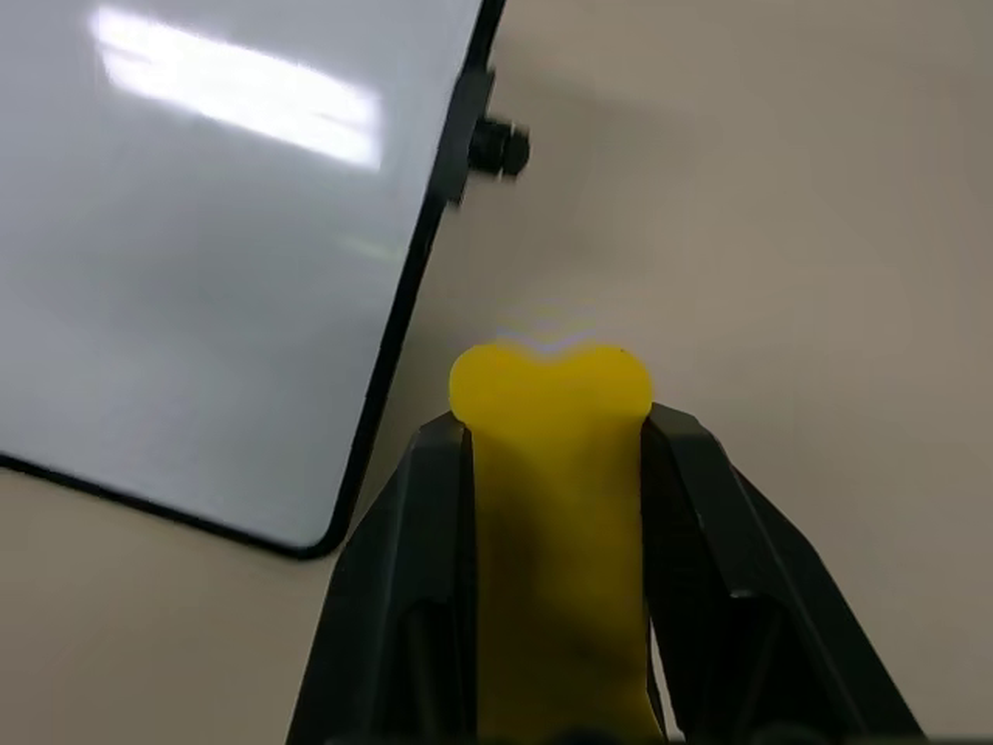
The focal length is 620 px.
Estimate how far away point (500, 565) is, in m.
0.088
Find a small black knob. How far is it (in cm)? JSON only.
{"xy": [500, 148], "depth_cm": 15.5}
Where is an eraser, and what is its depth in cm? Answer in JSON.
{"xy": [556, 514], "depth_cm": 8.8}
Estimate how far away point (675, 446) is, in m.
0.080
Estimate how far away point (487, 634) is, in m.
0.086
